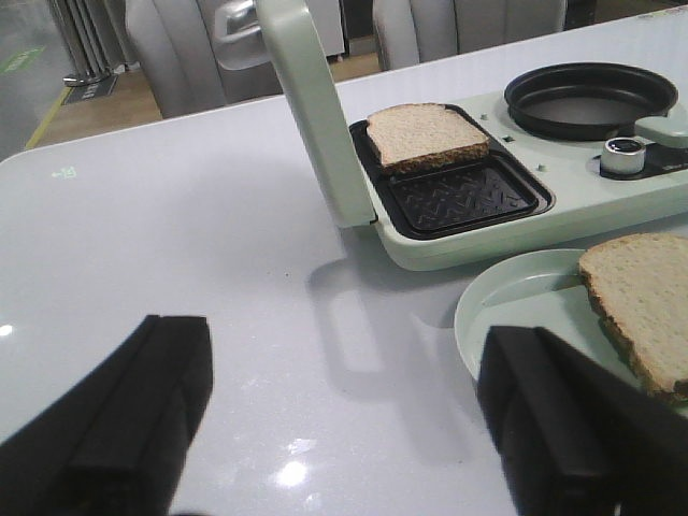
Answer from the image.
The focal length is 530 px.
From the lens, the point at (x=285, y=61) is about 321 millimeters away.
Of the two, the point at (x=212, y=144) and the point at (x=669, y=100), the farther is the point at (x=212, y=144).
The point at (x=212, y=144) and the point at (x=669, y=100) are 572 millimeters apart.
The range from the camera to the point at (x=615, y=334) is 363 millimeters.
